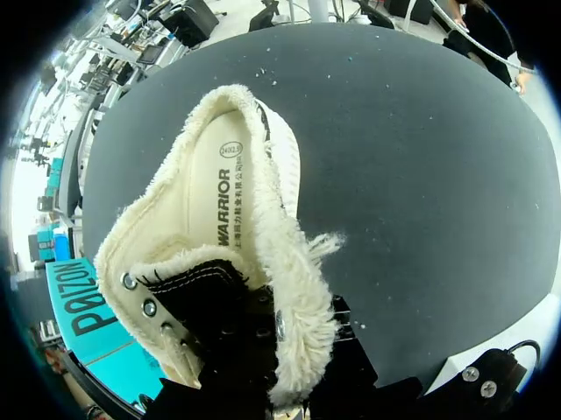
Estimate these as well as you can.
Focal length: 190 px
### Any idea how far the spot at 369,234 is from the spot at 344,157?
(A) 2.2 inches
(B) 1.1 inches
(C) 0.5 inches
(D) 0.3 inches
(A)

### what is distance of the spot at 403,241 to the camera
(A) 3.2 inches
(B) 4.5 inches
(B)

### Compare the depth of the spot at 156,147 and the spot at 392,202. Which is farther?
(A) the spot at 392,202
(B) the spot at 156,147
(B)

### How far is the spot at 344,157 from me, looking through this camera?
(A) 9.4 inches
(B) 4.8 inches
(C) 2.5 inches
(D) 18.4 inches
(B)

### Give the depth of the spot at 188,139 relative to the camera.
(A) 38.7 inches
(B) 18.3 inches
(C) 4.1 inches
(D) 8.7 inches
(C)

### How far from the camera would you say the spot at 369,234 is?
(A) 4.7 inches
(B) 2.4 inches
(A)

### Estimate the camera's range to the spot at 350,187.
(A) 8.5 inches
(B) 14.8 inches
(C) 4.8 inches
(C)

